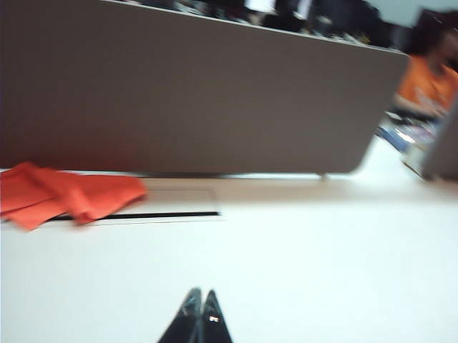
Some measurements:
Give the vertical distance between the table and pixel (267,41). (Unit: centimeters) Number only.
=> 33
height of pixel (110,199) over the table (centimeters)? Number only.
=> 2
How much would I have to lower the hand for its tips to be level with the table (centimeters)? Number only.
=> 33
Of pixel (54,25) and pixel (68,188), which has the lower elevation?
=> pixel (68,188)
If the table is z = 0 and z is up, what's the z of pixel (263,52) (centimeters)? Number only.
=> 31
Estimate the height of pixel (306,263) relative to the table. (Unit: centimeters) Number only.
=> 0
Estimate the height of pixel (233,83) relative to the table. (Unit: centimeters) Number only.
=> 24
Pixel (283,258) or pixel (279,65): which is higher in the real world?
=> pixel (279,65)
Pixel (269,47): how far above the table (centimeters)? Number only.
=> 32
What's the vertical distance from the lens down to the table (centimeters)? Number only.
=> 41
